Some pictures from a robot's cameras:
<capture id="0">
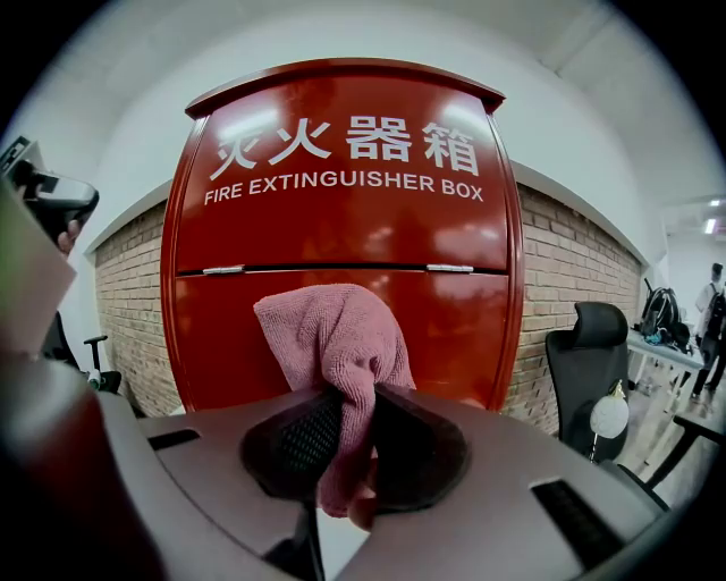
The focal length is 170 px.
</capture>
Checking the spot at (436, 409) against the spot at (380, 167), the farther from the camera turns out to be the spot at (380, 167).
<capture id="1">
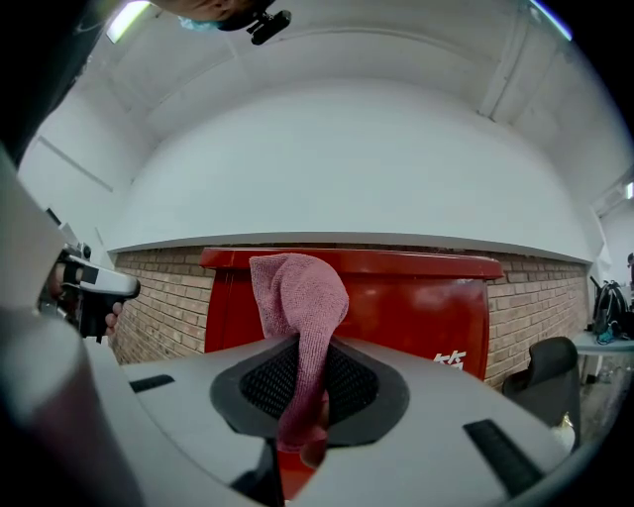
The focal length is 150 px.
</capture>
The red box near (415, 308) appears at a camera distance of 12.3 centimetres.
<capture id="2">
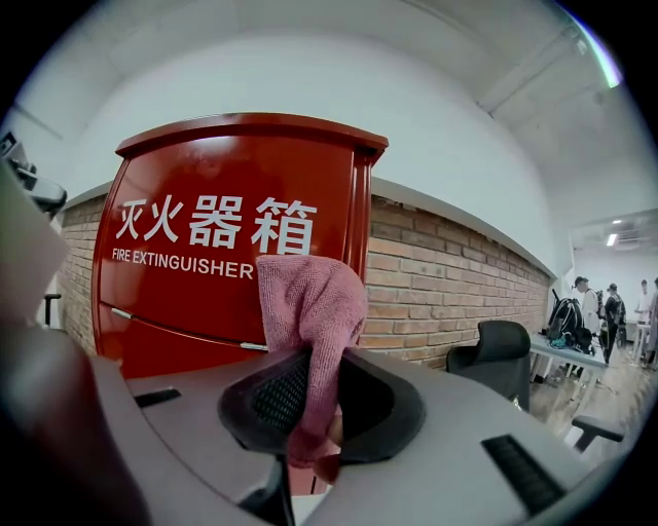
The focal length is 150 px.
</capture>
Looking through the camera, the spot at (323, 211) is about 12.3 centimetres away.
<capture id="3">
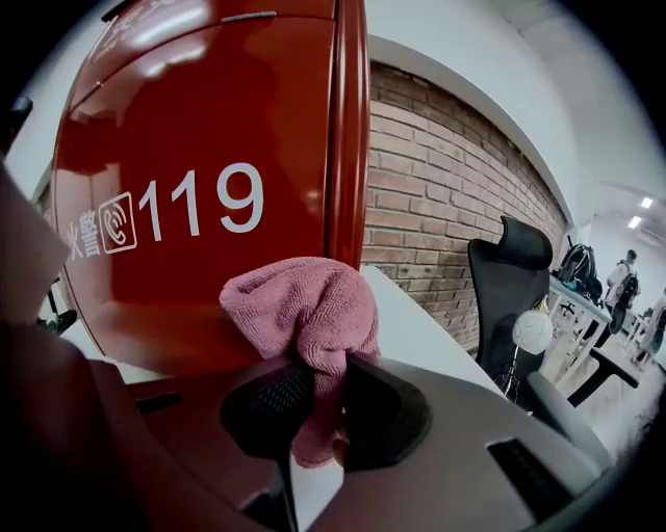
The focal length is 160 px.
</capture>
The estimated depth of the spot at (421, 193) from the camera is 44.2 centimetres.
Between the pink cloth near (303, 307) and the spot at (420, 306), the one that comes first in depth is the pink cloth near (303, 307).
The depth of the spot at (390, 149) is 38.3 centimetres.
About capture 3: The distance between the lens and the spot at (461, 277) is 59.2 centimetres.
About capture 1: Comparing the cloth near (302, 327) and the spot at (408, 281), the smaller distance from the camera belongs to the cloth near (302, 327).
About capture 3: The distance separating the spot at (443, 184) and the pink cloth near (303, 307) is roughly 61.7 centimetres.
